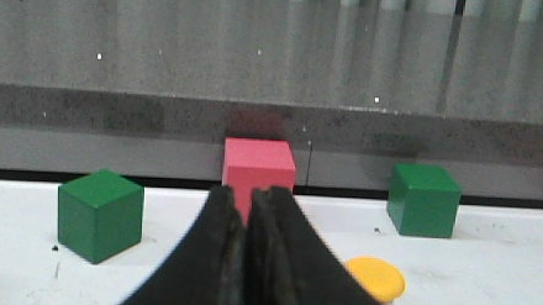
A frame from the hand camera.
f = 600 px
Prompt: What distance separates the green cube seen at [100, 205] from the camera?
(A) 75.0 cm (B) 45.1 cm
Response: B

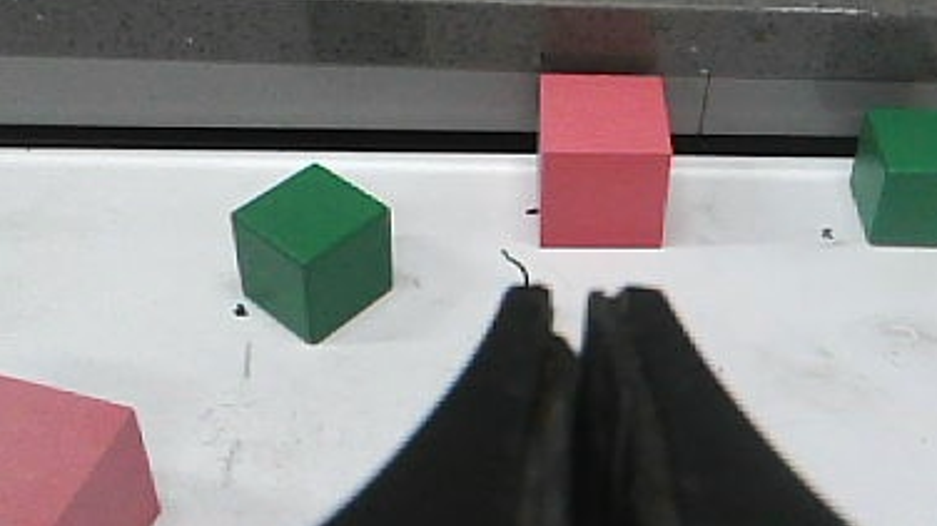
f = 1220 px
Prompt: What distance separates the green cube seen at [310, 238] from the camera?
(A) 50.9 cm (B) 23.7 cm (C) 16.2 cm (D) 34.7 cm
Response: A

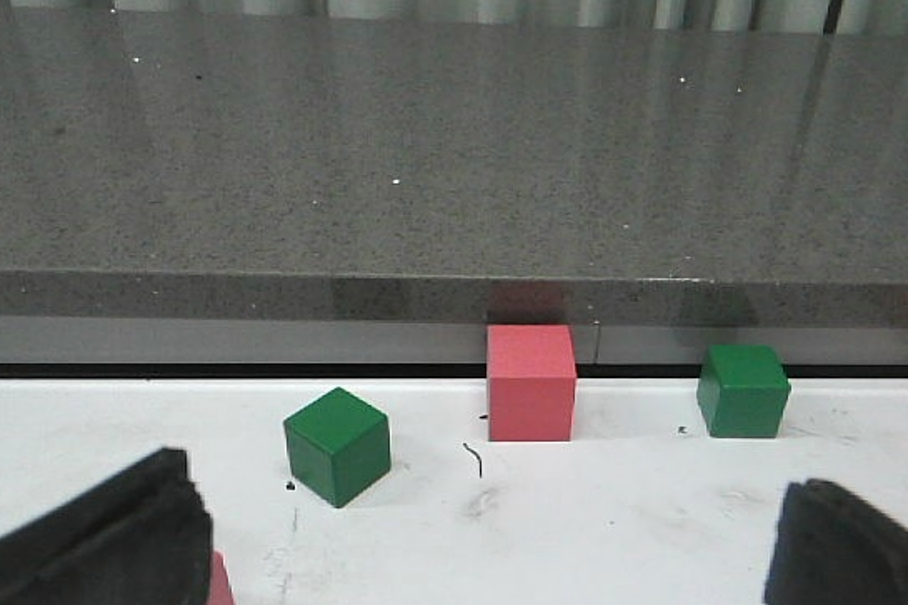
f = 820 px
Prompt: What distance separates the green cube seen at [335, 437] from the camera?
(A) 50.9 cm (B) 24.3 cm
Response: A

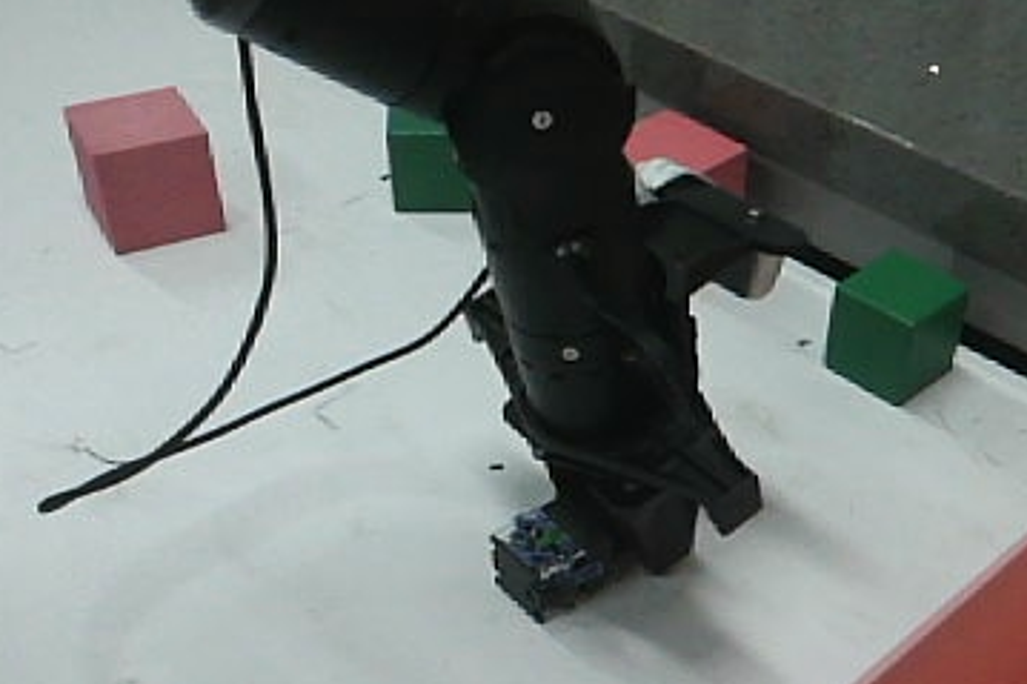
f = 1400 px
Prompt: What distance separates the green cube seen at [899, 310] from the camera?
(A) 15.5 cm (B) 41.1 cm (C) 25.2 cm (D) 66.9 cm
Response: D

